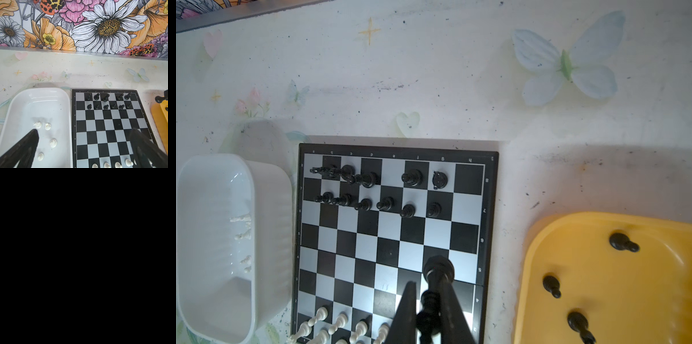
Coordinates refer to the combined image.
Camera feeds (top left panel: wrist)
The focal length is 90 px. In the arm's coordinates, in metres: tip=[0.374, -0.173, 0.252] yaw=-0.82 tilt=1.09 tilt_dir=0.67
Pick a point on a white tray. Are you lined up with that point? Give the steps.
White tray: at (35, 94)
Where the gripper would land if lowered straight down: (72, 147)
Offset right in the picture ≈ -0.132 m
Offset up in the picture ≈ 0.134 m
Picture right, in the arm's axes = (cos(yaw), sin(yaw)) = (cos(-0.82), sin(-0.82)) = (0.682, -0.731)
Picture up, in the arm's axes = (-sin(yaw), cos(yaw)) = (0.731, 0.682)
Move = offset right × picture right + offset up × picture up = -0.132 × (0.682, -0.731) + 0.134 × (0.731, 0.682) = (0.008, 0.188) m
New position = tip + move = (0.374, -0.173) + (0.008, 0.188) = (0.382, 0.015) m
Distance to move = √(0.008² + 0.188²) = 0.188 m
Lined up (within 0.02 m)? 0.188 ≥ 0.02, so no
